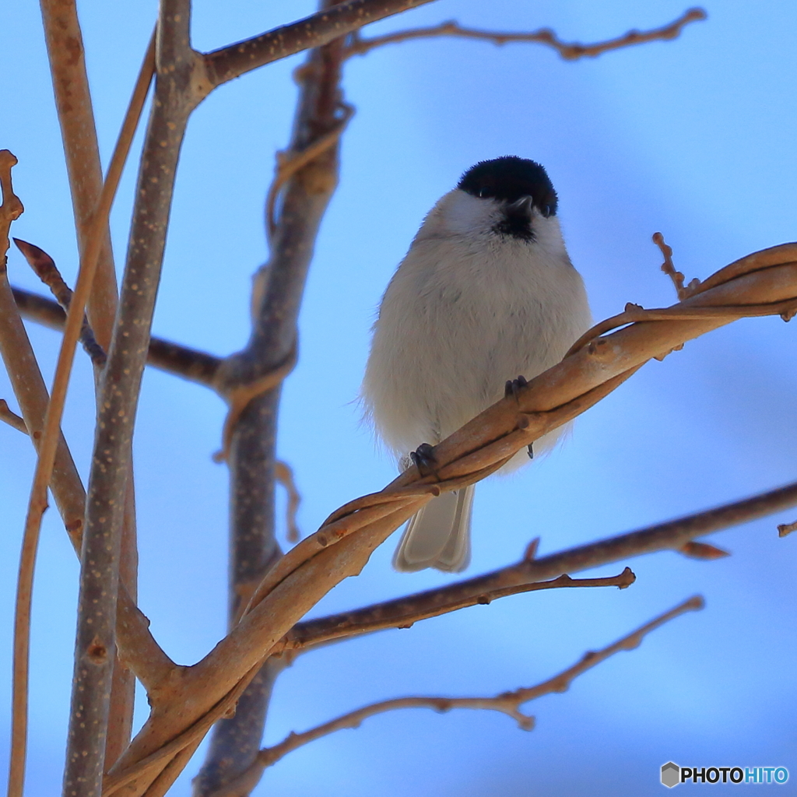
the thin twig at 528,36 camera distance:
18.2 inches
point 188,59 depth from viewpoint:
11.1 inches
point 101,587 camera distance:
11.5 inches
